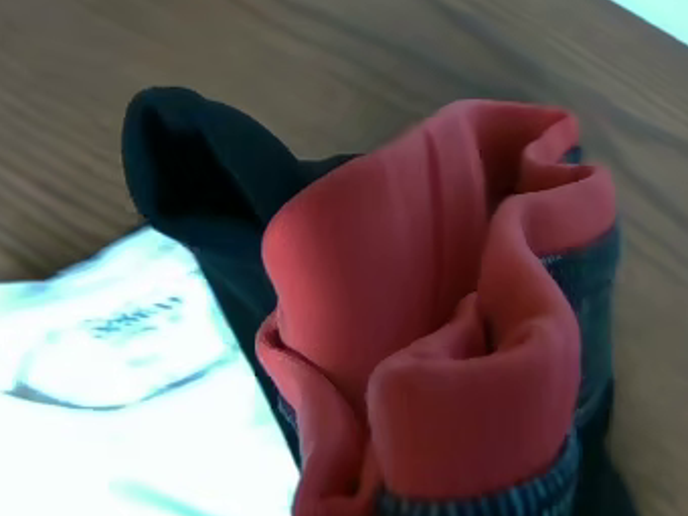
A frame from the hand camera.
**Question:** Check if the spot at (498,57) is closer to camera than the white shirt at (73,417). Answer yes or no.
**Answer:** no

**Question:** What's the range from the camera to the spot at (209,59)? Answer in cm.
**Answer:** 38.6cm

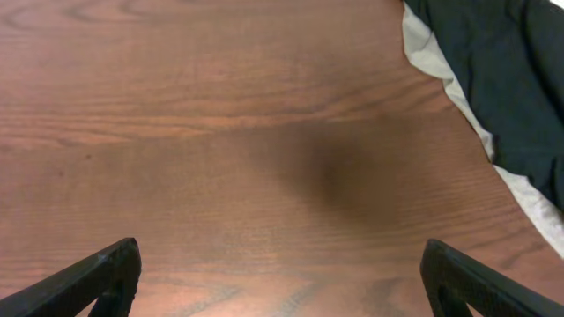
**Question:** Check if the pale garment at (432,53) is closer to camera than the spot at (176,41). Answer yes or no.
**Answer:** yes

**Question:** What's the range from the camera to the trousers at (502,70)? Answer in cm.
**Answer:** 32.3cm

